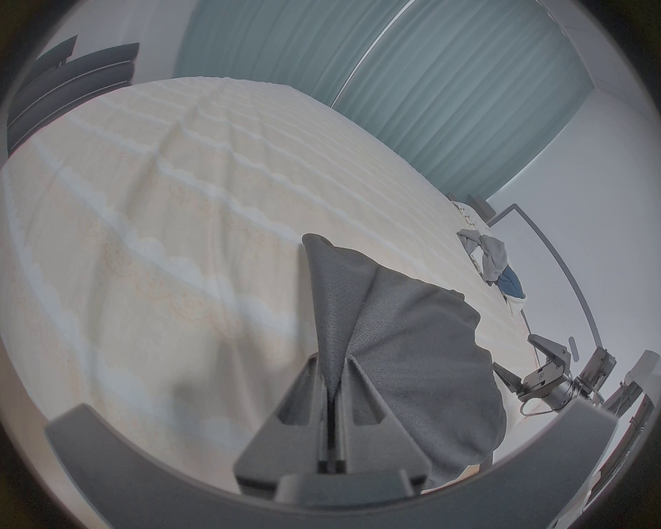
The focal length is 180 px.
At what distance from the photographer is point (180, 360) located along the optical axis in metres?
0.069

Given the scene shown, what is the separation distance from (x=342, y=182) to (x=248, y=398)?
0.294 m

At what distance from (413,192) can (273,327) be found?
61.5 cm

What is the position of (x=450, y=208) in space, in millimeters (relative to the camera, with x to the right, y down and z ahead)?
(763, -354, 957)

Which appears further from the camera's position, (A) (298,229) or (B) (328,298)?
(A) (298,229)

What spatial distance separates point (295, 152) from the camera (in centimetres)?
25.5

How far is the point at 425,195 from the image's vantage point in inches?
25.77

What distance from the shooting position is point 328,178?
0.258 meters

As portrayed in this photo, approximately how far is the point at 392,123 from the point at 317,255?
154.6 centimetres

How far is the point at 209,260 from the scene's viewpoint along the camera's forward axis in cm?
10.6

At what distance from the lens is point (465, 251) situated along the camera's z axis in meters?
0.536

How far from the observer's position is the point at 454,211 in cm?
103.0

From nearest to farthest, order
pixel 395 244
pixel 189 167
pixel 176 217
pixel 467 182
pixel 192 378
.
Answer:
pixel 192 378, pixel 176 217, pixel 189 167, pixel 395 244, pixel 467 182

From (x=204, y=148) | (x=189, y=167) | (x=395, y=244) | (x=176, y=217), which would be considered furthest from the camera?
(x=395, y=244)

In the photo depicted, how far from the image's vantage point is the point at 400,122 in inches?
42.95

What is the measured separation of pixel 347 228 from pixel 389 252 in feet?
0.221

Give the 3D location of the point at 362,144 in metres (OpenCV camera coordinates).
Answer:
(0.120, -0.440, 0.572)

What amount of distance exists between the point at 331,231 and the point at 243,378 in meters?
0.154

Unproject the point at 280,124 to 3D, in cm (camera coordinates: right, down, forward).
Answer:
(-10.1, -29.1, 30.2)

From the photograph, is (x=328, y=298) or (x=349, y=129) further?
(x=349, y=129)

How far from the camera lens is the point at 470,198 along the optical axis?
1474 millimetres

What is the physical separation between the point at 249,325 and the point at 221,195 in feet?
0.376

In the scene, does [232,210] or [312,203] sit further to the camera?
[312,203]
